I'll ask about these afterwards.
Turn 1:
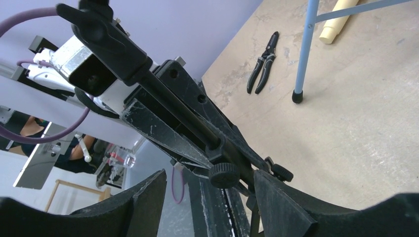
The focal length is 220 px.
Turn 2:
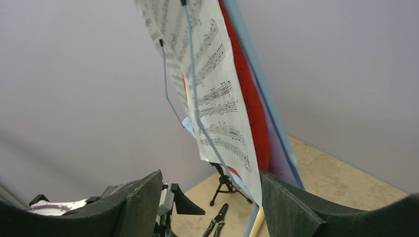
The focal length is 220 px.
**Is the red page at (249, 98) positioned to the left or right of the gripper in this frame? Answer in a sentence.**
The answer is right.

